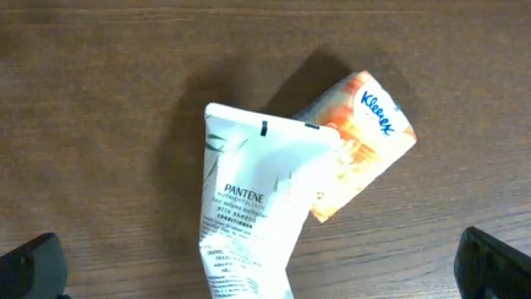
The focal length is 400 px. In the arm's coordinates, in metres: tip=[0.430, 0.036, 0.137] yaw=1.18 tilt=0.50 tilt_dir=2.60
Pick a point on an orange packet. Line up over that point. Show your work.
Orange packet: pixel (355, 108)
Going straight down, the gripper lands at: (244, 189)
Error right in the picture ≈ 0.061 m
Error up in the picture ≈ 0.043 m
Picture right, in the arm's axes = (cos(yaw), sin(yaw)) = (cos(1.18), sin(1.18)) = (0.381, 0.925)
Picture up, in the arm's axes = (-sin(yaw), cos(yaw)) = (-0.925, 0.381)
Move = error right × picture right + error up × picture up = 0.061 × (0.381, 0.925) + 0.043 × (-0.925, 0.381) = (-0.017, 0.073) m
Goal = tip + move = (0.430, 0.036) + (-0.017, 0.073) = (0.413, 0.109) m
Length of the move = √((-0.017)² + 0.073²) = 0.075 m
Lined up already (within 0.02 m)? 0.075 ≥ 0.02, so no
